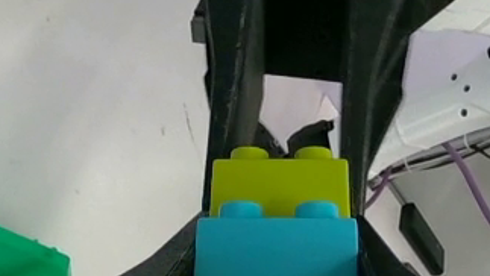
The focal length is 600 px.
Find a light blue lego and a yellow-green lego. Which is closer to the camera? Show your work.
Light blue lego: pixel (263, 266), depth: about 11.3 cm
Yellow-green lego: pixel (279, 185), depth: about 13.6 cm
Depths: 11.3 < 13.6
Answer: light blue lego
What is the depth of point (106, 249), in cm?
51.7
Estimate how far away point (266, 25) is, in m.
0.203
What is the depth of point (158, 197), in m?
0.592
